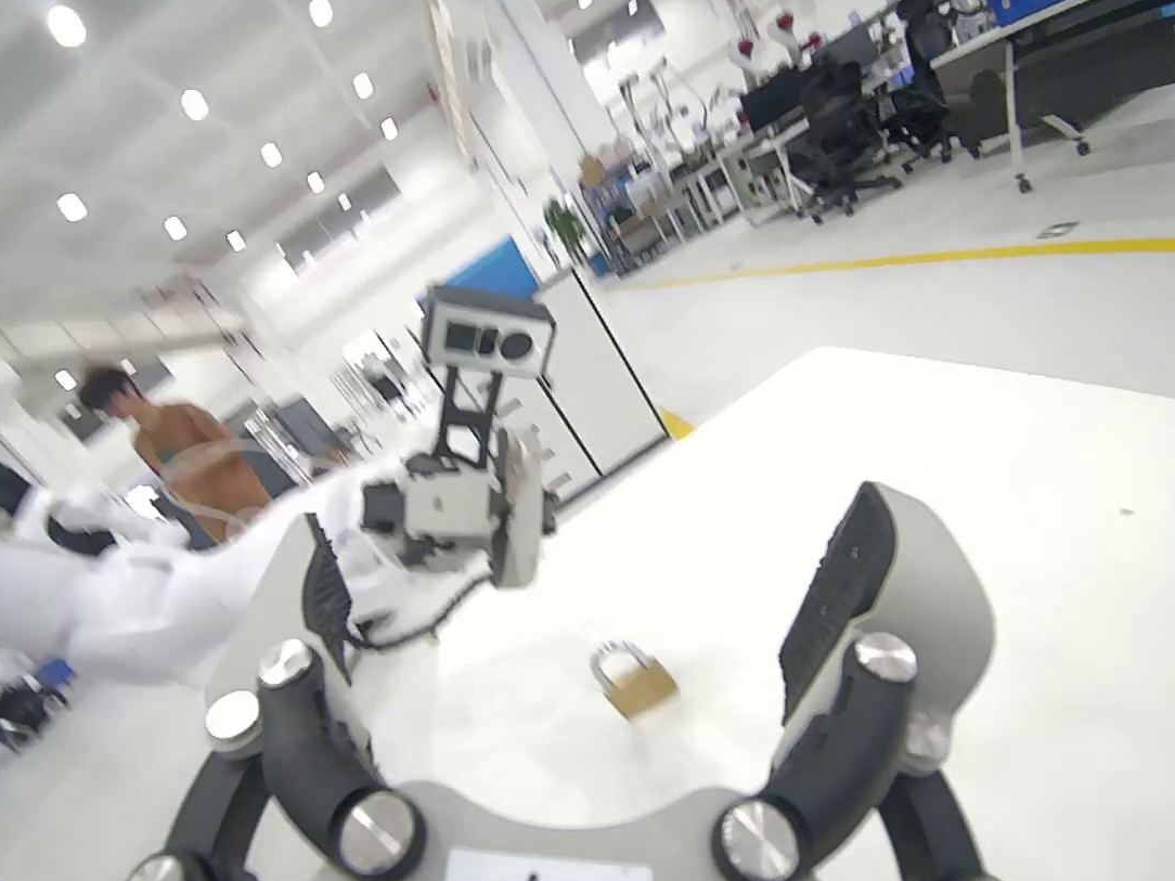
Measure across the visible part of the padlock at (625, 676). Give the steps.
Physical size ≈ 4.2 cm
Opposite edges: (603, 690), (656, 659)
Size in the image = sqrt((656 - 603)^2 + (690 - 659)^2) = 61 px
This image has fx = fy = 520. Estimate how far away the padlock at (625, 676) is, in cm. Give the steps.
Depth = focal length * physical size / size in the image = 520 * 4.2 / 61 = 35.8 cm
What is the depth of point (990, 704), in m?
0.24
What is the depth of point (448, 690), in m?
0.53
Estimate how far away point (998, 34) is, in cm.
204.2
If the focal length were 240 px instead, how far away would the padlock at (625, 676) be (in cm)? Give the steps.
Depth = focal length * physical size / size in the image = 240 * 4.2 / 61 = 16.5 cm
